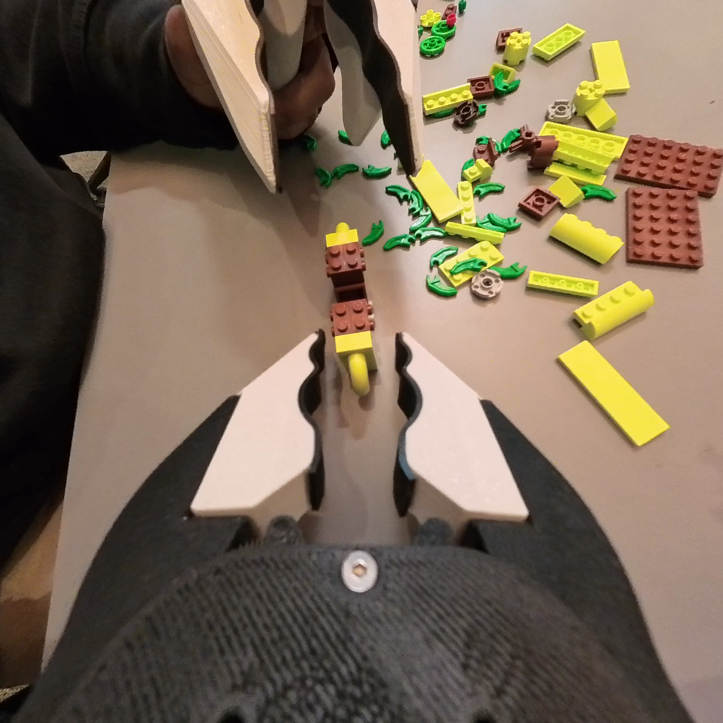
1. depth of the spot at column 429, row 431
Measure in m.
0.081 metres
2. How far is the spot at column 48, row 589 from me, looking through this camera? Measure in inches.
7.4 inches
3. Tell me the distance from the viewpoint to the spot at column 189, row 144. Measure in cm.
24.0 centimetres
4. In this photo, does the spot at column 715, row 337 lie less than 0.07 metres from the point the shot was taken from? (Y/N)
N
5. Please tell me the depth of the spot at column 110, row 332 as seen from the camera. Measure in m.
0.190 metres
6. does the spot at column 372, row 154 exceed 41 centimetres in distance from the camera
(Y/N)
N
